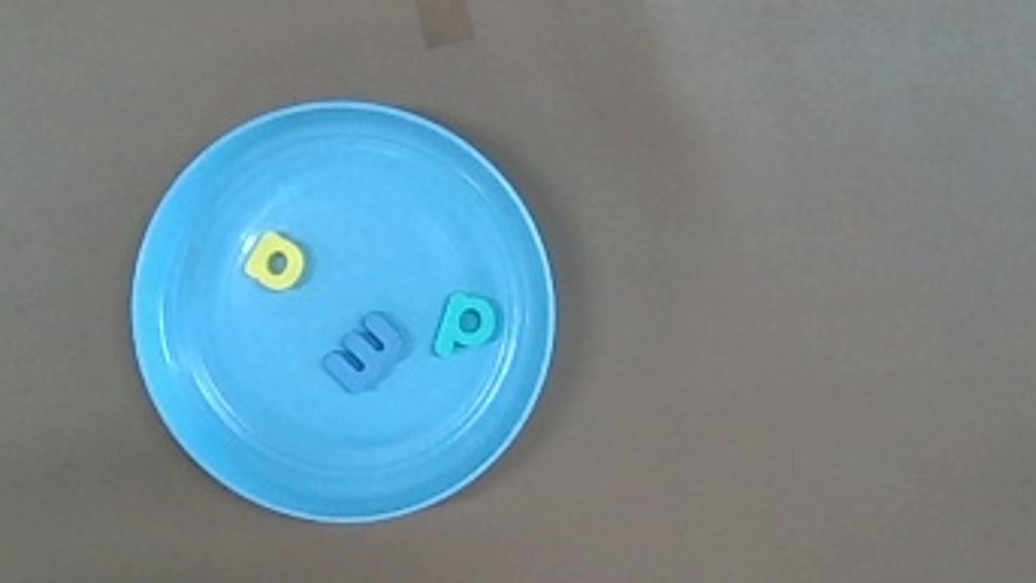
**Question:** Can you estimate how wide the blue plate at pixel 342,294 actually is?
A) 198 mm
B) 99 mm
**Answer:** A)

